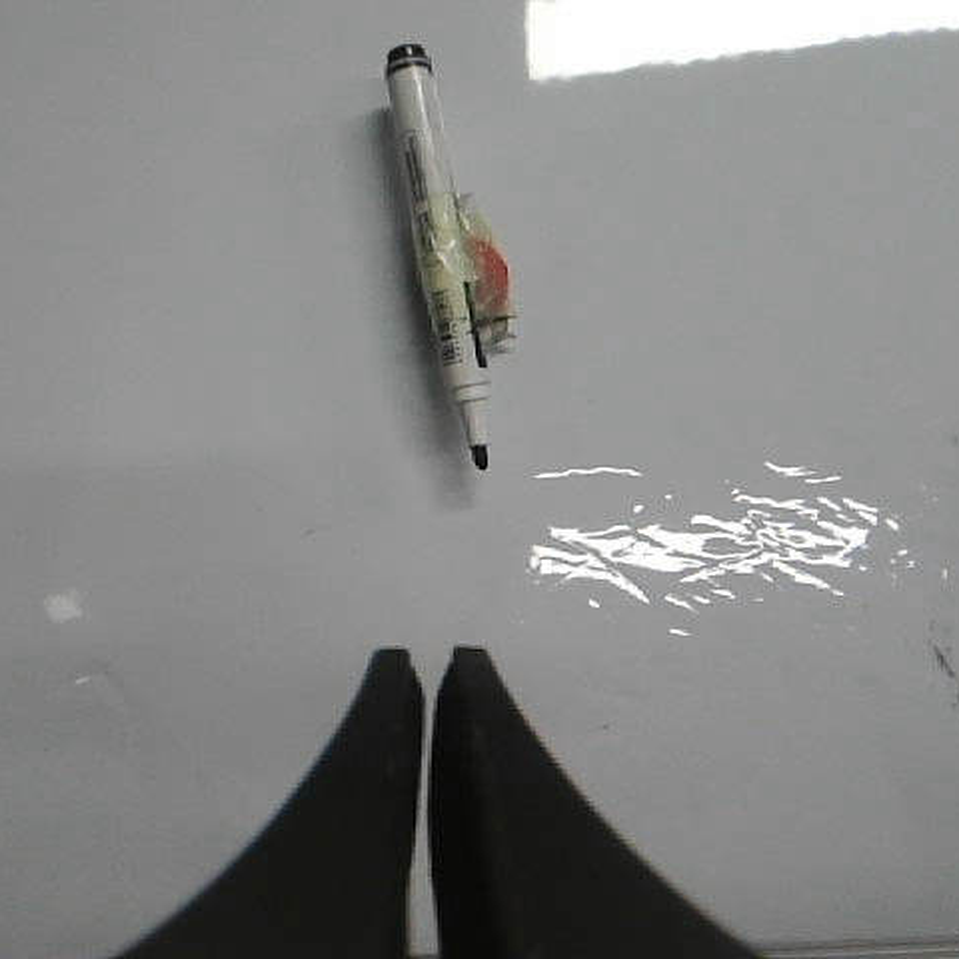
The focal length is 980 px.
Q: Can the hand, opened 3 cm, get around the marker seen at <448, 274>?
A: yes
